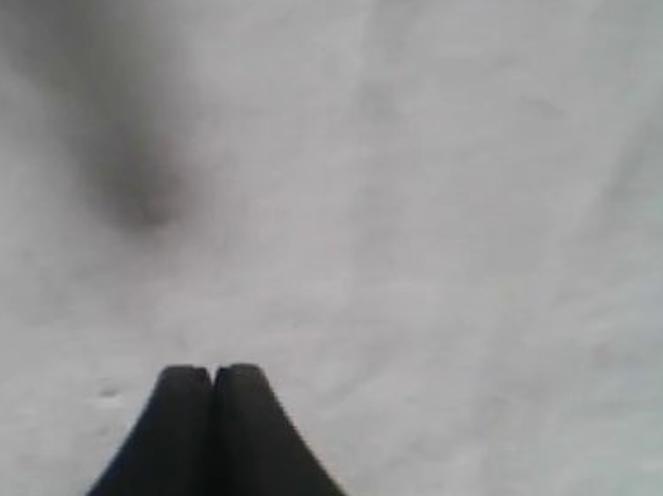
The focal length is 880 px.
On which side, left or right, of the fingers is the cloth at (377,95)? From what I can see, right.
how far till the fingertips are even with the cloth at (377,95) Estimated 2.0 cm.
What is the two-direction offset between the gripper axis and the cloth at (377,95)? You'd move 2.5 cm to the right and 4.0 cm up.
